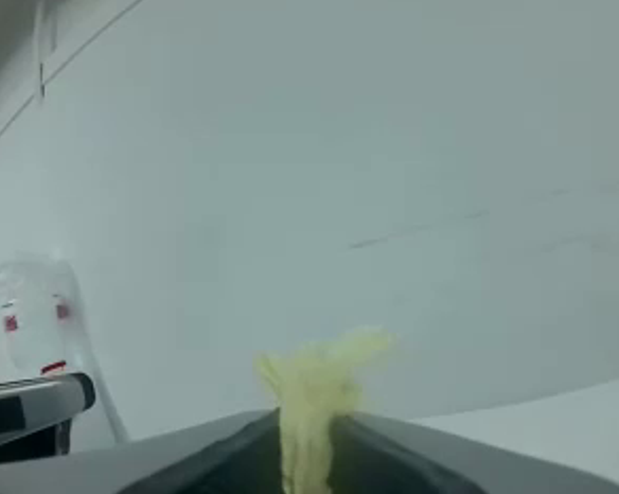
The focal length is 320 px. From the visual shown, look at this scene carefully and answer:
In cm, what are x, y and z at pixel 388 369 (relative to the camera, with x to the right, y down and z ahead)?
(19.3, 30.1, 73.9)

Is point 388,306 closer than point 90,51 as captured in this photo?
Yes

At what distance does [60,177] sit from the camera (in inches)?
44.51

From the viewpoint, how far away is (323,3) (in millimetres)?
738

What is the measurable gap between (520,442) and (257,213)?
73.7 centimetres

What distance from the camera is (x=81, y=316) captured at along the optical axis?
1132 millimetres

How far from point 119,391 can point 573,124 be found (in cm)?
165.5

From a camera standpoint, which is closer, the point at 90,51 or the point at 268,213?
the point at 268,213

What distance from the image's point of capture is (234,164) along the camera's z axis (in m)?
0.851

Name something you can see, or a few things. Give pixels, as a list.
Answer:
- yellow cloth (316, 416)

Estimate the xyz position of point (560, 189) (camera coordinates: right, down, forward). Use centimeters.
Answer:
(54.7, -12.6, 58.6)

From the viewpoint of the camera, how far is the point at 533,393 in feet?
2.033

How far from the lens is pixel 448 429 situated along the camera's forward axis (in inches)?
16.63

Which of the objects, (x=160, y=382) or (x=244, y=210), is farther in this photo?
(x=160, y=382)

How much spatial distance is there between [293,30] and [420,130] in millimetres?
444

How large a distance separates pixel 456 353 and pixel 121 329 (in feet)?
3.573

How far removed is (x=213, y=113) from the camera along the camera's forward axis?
0.865 m

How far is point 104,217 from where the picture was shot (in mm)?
1043
